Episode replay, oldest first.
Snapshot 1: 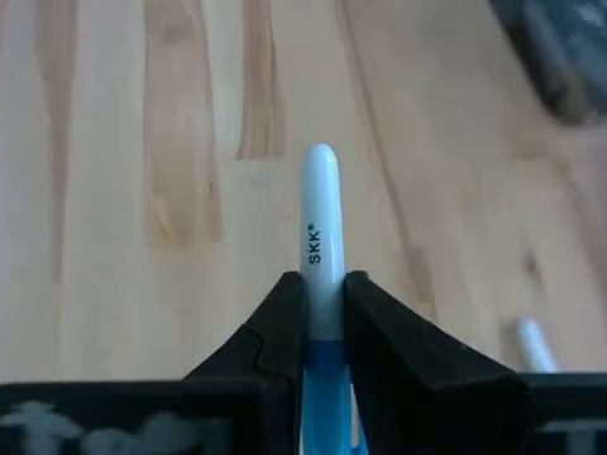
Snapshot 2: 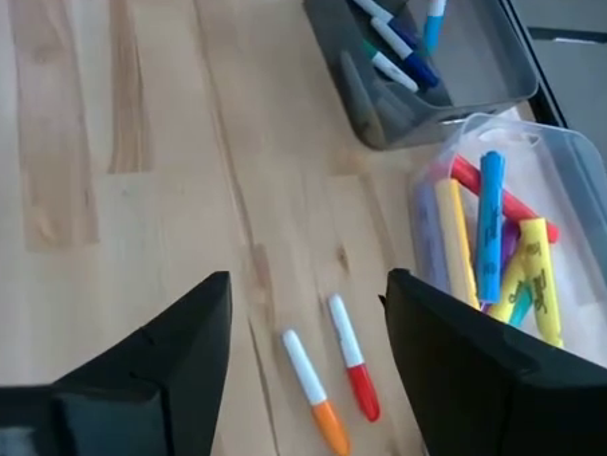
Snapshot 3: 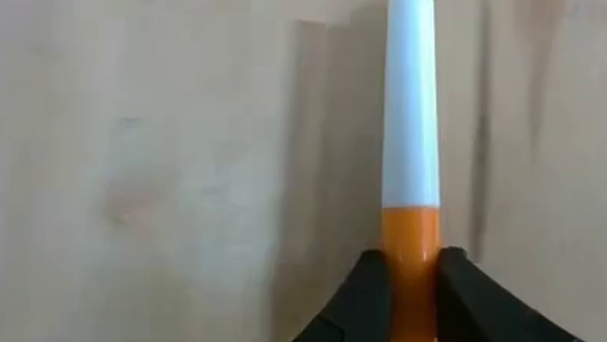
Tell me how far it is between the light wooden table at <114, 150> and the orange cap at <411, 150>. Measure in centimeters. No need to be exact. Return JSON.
{"answer_cm": 6}
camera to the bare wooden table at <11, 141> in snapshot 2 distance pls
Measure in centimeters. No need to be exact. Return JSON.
{"answer_cm": 27}
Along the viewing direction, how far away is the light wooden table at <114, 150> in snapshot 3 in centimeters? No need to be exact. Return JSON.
{"answer_cm": 12}
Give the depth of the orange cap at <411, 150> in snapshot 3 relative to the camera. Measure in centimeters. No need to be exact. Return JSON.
{"answer_cm": 10}
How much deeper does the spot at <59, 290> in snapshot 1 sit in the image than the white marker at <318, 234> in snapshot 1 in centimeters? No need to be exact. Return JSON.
{"answer_cm": 11}
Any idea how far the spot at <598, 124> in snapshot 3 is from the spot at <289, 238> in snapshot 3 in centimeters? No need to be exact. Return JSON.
{"answer_cm": 8}
